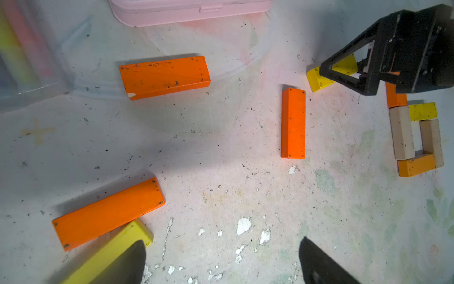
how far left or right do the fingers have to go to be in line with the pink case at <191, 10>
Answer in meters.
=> The off-center distance of the pink case at <191, 10> from the gripper centerline is 0.033 meters to the left.
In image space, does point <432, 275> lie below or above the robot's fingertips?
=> In the photo, point <432, 275> is below the robot's fingertips.
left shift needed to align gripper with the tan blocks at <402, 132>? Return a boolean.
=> False
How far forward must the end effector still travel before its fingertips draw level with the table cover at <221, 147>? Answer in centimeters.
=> The axial distance from the jaws to the table cover at <221, 147> is 11.4 centimeters.
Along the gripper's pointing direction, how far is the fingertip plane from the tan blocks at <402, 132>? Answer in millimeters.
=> Only counting the approach direction, the tan blocks at <402, 132> is forward of the fingertip plane by 201 millimeters.
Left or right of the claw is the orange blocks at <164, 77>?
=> To reach the orange blocks at <164, 77>, the hand has to go left.
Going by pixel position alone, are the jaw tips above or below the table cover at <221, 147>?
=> The jaw tips appear below the table cover at <221, 147> in the photo.
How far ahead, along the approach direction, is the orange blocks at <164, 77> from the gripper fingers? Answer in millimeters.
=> The approach-axis offset between the TCP and the orange blocks at <164, 77> is 119 millimeters.
